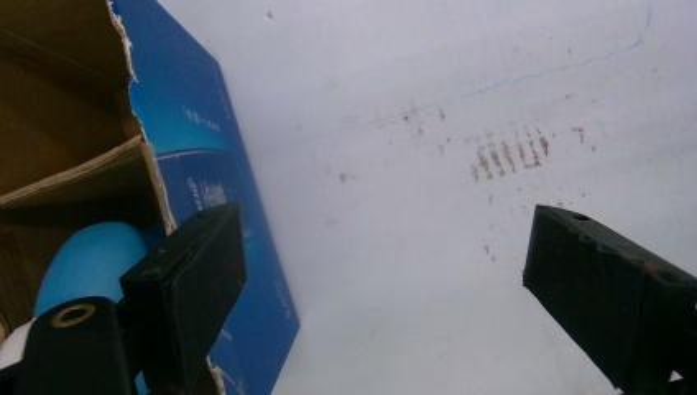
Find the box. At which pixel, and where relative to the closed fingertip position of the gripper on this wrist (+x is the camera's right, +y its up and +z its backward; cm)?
(206, 155), offset (-9.7, 3.3, -10.5)

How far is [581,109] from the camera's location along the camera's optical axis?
31.4 cm

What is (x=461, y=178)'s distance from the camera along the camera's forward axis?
12.51 inches

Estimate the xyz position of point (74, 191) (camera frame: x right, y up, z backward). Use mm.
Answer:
(-148, 3, -191)

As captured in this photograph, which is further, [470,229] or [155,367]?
[470,229]

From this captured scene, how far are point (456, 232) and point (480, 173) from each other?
0.187 ft

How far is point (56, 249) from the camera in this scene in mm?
206

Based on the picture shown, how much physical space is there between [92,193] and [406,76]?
0.25m

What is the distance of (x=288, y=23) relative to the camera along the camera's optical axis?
12.35 inches

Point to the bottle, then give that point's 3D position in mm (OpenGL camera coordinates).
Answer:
(86, 262), at (-118, -29, -159)

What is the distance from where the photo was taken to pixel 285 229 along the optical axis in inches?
12.65

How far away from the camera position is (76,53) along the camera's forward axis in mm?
240

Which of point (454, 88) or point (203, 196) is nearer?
point (203, 196)

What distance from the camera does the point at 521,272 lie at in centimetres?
32.1

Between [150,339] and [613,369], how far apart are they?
89 millimetres

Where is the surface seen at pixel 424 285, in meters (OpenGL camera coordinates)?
(0.068, -0.079, -0.322)

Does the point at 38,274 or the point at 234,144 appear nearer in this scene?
the point at 38,274

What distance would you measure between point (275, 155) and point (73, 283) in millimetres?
189

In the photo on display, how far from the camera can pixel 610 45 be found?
0.31 metres
